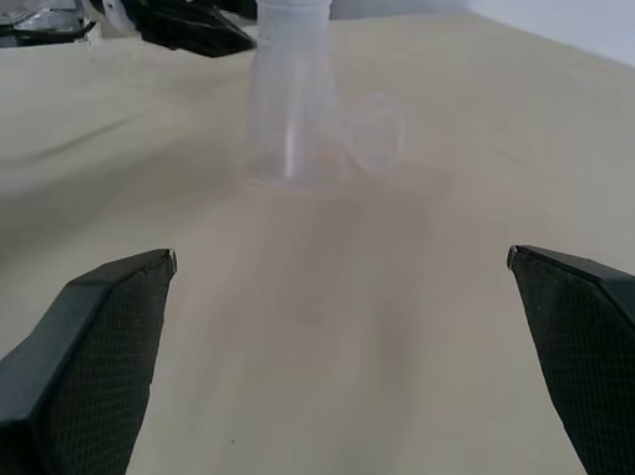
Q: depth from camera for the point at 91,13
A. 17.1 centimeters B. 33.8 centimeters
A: B
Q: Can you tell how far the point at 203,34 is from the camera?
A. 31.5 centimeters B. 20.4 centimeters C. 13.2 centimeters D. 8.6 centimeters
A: A
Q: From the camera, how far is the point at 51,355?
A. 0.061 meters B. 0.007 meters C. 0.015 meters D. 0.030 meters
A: A
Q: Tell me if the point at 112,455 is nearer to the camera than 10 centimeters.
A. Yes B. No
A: A
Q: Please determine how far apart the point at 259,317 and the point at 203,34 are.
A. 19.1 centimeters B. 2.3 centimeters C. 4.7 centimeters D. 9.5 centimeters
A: A
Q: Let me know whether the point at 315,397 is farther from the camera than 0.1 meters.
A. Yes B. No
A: A
